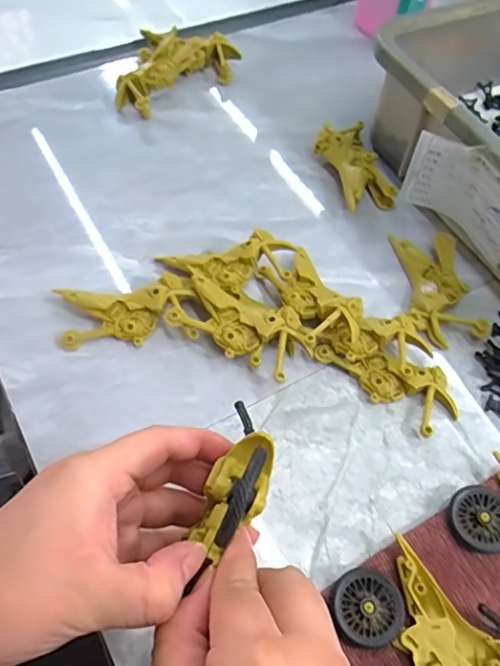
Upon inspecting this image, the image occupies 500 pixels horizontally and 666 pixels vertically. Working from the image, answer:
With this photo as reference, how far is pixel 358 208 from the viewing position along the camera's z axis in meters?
0.453

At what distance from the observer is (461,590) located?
0.970 ft

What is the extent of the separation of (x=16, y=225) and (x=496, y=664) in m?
0.429

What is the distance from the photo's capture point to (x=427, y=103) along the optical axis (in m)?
0.399

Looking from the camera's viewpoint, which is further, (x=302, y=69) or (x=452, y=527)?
(x=302, y=69)

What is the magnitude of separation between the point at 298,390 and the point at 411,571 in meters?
0.129

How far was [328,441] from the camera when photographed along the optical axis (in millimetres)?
345

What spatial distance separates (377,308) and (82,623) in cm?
29.2

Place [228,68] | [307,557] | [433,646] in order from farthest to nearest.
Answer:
1. [228,68]
2. [307,557]
3. [433,646]

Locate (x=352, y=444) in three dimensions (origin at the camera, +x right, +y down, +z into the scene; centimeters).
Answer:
(6.6, 7.2, 34.5)

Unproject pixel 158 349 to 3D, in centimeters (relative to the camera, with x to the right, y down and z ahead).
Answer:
(-6.4, 1.1, 37.3)

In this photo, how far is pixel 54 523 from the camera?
0.193 meters

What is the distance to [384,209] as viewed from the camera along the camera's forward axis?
18.12 inches

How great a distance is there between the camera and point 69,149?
485mm

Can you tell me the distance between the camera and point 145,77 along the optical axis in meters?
0.507

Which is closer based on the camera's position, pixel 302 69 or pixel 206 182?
pixel 206 182

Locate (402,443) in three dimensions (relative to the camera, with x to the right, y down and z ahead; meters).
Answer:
(0.099, 0.072, 0.348)

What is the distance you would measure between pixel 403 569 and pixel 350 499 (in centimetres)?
4.9

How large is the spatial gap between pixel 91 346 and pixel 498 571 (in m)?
0.287

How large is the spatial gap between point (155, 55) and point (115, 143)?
10.4 centimetres

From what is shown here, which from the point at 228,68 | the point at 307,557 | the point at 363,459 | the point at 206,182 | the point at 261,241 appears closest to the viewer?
the point at 307,557

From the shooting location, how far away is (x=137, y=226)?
0.435 m

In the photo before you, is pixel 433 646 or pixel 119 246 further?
pixel 119 246
